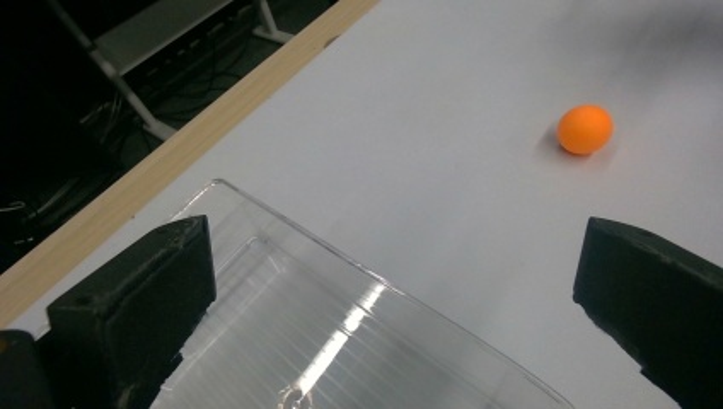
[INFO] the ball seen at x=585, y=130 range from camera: 0.293 m
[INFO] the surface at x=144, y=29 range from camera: 1.433 m
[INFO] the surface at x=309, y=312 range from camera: 0.279 m
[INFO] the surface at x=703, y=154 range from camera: 0.299 m
